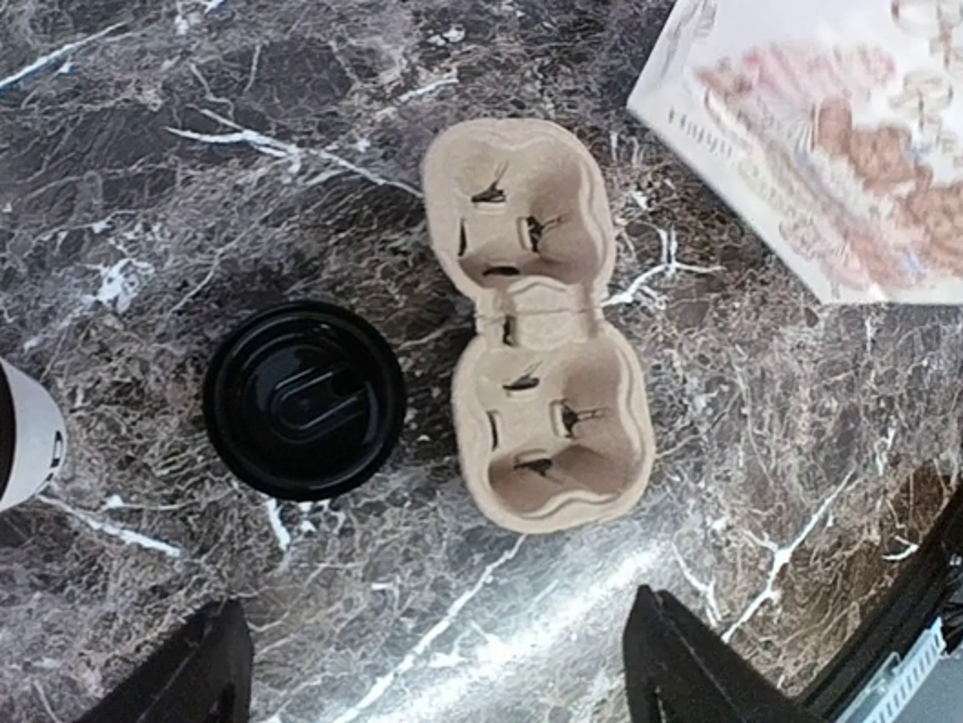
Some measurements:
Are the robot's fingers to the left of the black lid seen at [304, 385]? No
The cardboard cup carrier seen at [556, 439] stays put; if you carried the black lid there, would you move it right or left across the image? Right
